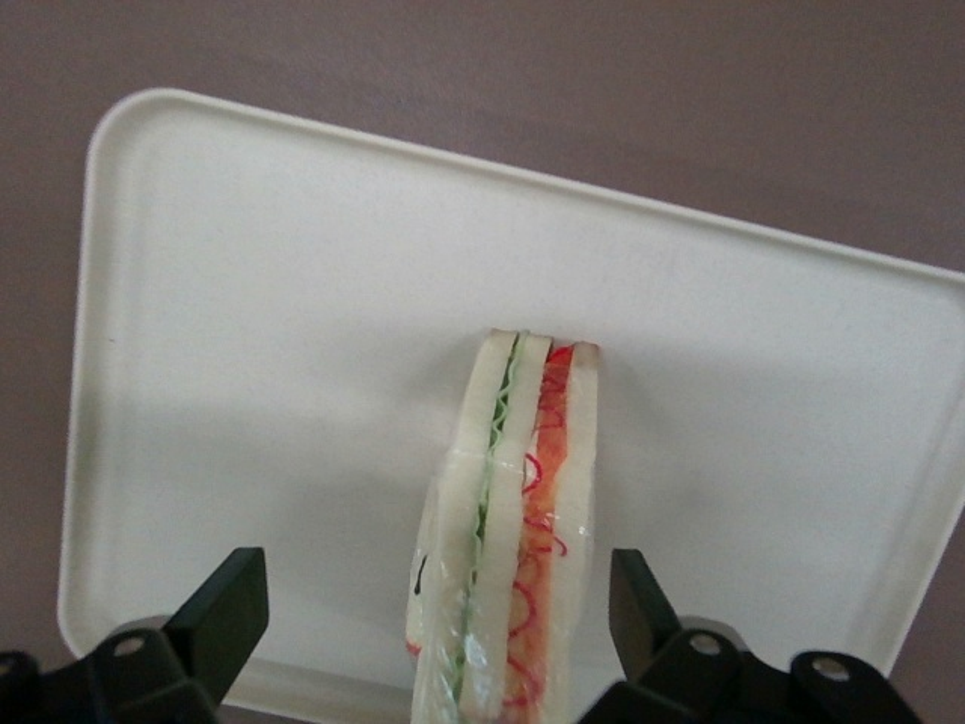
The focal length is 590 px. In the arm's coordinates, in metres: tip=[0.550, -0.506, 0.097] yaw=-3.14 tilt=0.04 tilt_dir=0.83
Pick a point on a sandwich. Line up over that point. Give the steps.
Sandwich: at (505, 528)
Spot straight below the gripper: (444, 549)
Offset right in the image ≈ 0.018 m
Offset up in the image ≈ 0.006 m
Image right, in the arm's axes = (cos(yaw), sin(yaw)) = (cos(-3.14), sin(-3.14)) = (-1.000, -0.002)
Image up, in the arm's axes = (-sin(yaw), cos(yaw)) = (0.002, -1.000)
Move = offset right × image right + offset up × image up = 0.018 × (-1.000, -0.002) + 0.006 × (0.002, -1.000) = (-0.018, -0.006) m
Goal = tip + move = (0.550, -0.506) + (-0.018, -0.006) = (0.532, -0.512) m
Distance to move = √((-0.018)² + (-0.006)²) = 0.019 m
Lined up before moving (within 0.02 m)? 0.019 < 0.02, so yes
